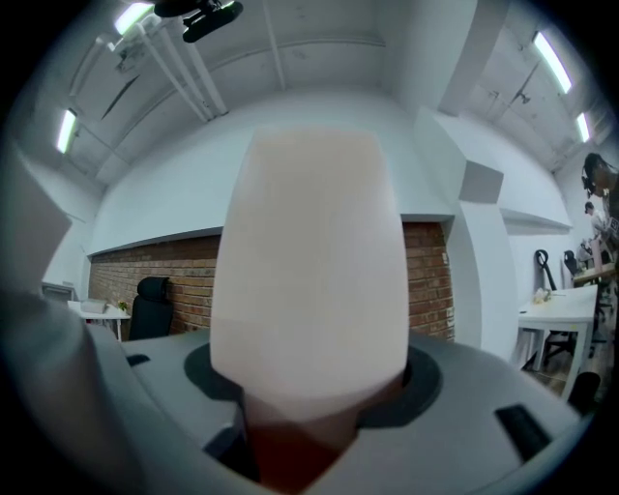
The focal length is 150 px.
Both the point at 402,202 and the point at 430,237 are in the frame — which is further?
the point at 430,237

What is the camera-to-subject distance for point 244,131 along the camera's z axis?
3.066ft

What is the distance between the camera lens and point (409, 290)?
2.200 ft

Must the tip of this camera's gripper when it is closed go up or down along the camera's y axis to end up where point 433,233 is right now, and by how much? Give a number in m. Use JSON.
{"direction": "up", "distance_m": 0.137}

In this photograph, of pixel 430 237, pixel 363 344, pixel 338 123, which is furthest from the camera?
pixel 338 123

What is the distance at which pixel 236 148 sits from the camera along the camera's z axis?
2.872ft

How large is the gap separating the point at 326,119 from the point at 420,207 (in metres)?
0.90

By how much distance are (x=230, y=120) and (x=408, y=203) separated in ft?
5.44

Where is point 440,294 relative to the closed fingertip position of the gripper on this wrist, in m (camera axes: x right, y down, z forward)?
(0.742, 0.214, 0.539)

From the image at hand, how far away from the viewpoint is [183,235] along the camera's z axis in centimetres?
76.6

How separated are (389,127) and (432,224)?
2.539 feet

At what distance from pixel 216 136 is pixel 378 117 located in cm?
137.6

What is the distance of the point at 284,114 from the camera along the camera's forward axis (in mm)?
948

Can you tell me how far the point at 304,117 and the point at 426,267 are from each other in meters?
1.33

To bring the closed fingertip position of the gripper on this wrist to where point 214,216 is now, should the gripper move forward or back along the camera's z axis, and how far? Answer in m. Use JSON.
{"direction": "forward", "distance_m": 0.623}

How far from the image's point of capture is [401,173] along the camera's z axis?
69.8cm

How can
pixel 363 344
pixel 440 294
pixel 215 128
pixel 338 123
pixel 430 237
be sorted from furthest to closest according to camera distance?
pixel 215 128 → pixel 338 123 → pixel 430 237 → pixel 440 294 → pixel 363 344

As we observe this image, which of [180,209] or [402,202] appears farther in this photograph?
[180,209]

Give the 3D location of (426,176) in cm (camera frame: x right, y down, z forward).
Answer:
(68.4, -42.1, 68.4)

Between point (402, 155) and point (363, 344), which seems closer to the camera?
point (363, 344)

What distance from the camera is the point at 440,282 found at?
66.2cm

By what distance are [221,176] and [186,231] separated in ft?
1.36

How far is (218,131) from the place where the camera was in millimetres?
1001

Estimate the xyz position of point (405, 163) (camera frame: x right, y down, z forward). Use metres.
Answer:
(0.569, -0.501, 0.716)

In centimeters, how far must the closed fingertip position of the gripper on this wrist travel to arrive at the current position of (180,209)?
115.4

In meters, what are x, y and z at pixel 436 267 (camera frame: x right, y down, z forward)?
(0.726, 0.116, 0.686)

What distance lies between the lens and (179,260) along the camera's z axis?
2.734ft
